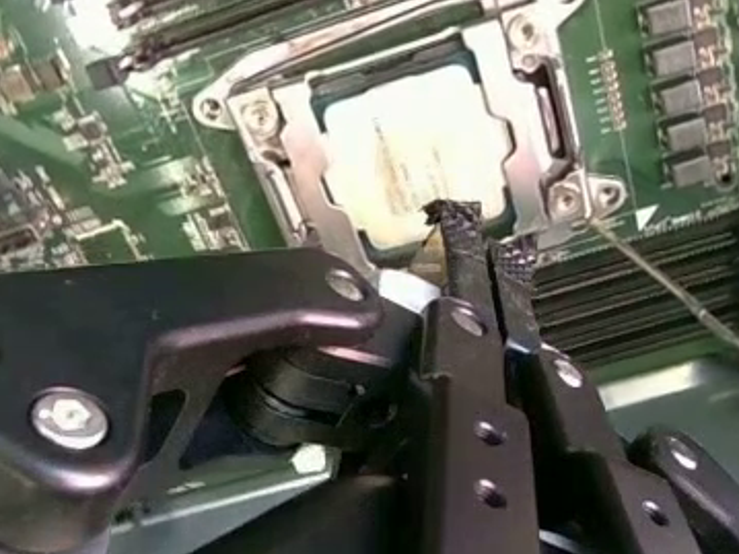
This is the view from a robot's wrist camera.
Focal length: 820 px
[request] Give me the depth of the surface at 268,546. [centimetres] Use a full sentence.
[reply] Seen from the camera, the surface at 268,546 lies at a depth of 7.2 centimetres.
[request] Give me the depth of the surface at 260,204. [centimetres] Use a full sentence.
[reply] The estimated depth of the surface at 260,204 from the camera is 22.8 centimetres.
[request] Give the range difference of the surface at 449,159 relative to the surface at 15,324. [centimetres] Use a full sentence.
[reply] Along the optical axis, the surface at 449,159 is offset behind the surface at 15,324 by 13.4 centimetres.
